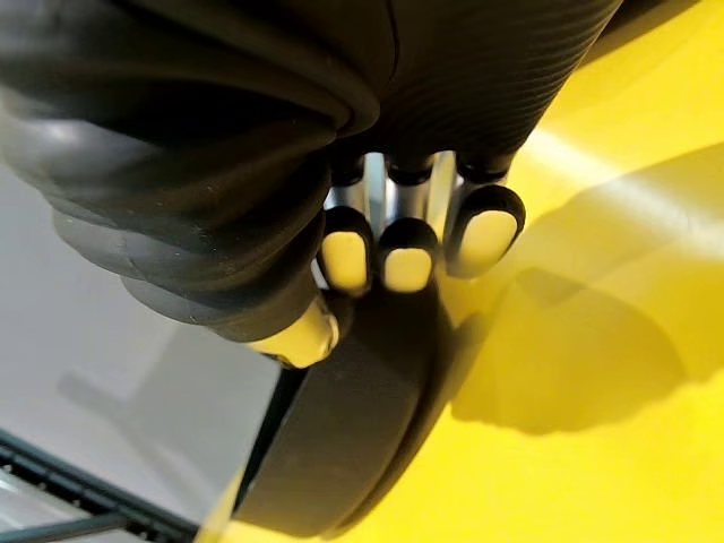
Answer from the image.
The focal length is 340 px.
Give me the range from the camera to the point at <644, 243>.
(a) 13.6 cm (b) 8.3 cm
(b) 8.3 cm

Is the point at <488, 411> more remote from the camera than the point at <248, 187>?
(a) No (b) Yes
(b) Yes

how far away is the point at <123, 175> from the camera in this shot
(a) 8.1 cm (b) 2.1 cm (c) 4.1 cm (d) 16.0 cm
(c) 4.1 cm

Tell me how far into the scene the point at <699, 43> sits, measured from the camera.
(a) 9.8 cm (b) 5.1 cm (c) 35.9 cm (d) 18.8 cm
(a) 9.8 cm

